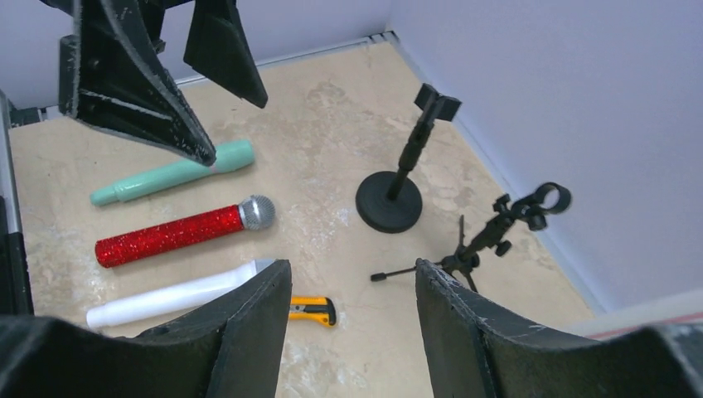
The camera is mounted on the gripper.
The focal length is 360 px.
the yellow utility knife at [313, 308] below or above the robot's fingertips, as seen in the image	below
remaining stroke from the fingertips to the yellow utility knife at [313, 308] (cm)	14.5
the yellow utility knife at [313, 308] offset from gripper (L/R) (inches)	left 2.2
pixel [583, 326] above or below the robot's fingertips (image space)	below
